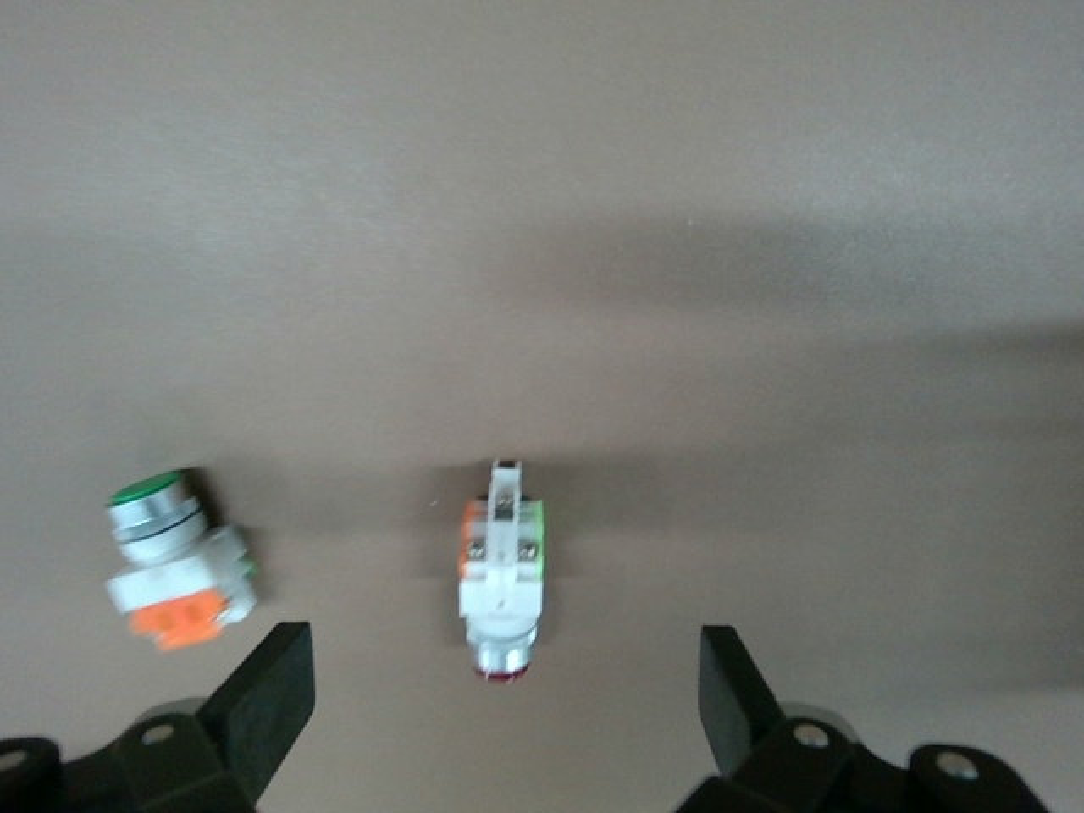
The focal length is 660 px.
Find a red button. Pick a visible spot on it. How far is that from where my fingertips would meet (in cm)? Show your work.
Where the fingertips would meet: at (506, 662), depth ≈ 16.4 cm
Red button: at (503, 576), depth ≈ 23.8 cm
Ahead = object depth - fingertip depth = 23.8 - 16.4 = 7.4 cm
Right of the fingertips ≈ -0.5 cm
Down from the fingertips ≈ -0.3 cm
Distance = √(ahead² + right² + down²) = √(7.4² + (-0.5)² + (-0.3)²) = 7.4 cm
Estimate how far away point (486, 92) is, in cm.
22.7
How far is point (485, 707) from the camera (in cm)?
29.5
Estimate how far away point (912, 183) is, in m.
0.240
